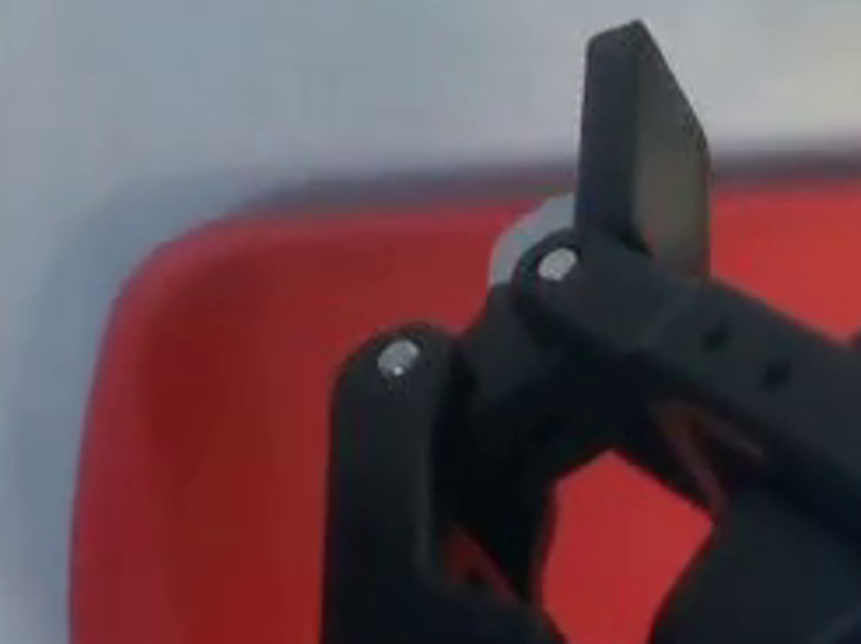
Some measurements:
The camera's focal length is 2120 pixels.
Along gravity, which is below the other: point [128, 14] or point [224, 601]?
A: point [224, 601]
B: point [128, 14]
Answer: B
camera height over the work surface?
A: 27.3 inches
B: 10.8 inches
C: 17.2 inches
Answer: B
